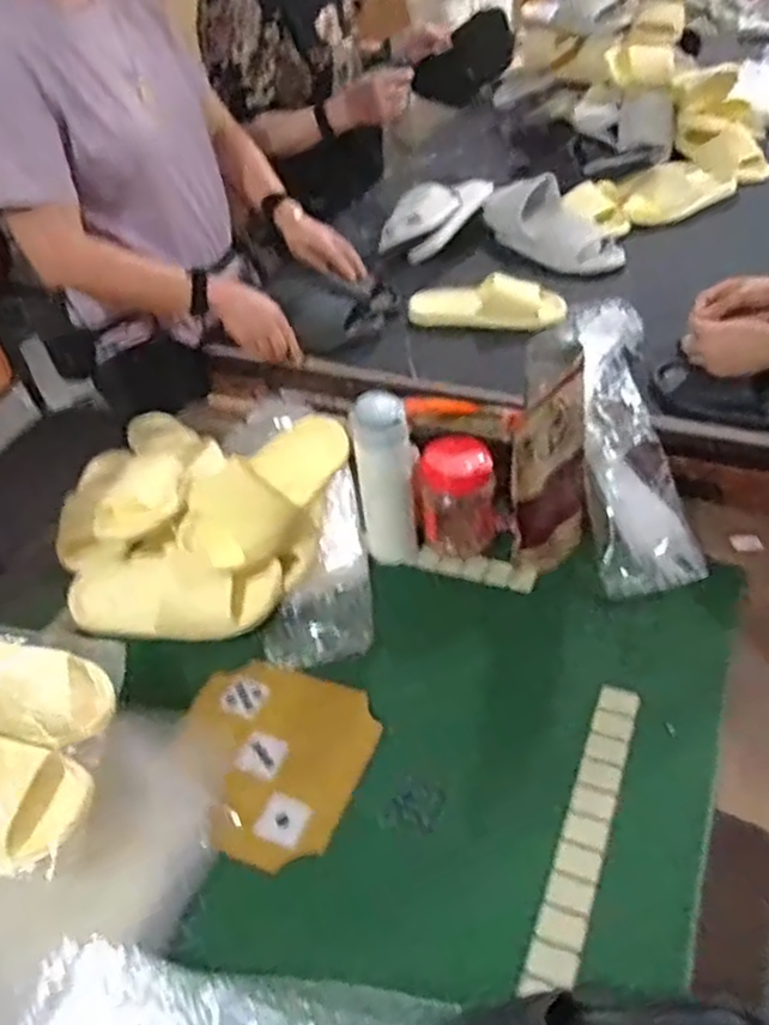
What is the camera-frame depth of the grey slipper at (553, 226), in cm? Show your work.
Edges: (505, 185), (594, 277)
Real span across the line of sight ≈ 22.6 cm
Apparent span = sqrt((594 - 505)^2 + (277 - 185)^2) = 128 px
Focal length ≈ 800 px
Distance = focal length * real span / apparent span = 800 * 22.6 / 128 = 141.2 cm
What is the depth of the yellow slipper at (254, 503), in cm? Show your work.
Edges: (185, 547), (347, 434)
Real span across the line of sight ≈ 24.0 cm
Apparent span = sqrt((347 - 185)^2 + (547 - 434)^2) = 198 px
Distance = focal length * real span / apparent span = 800 * 24.0 / 198 = 97.0 cm
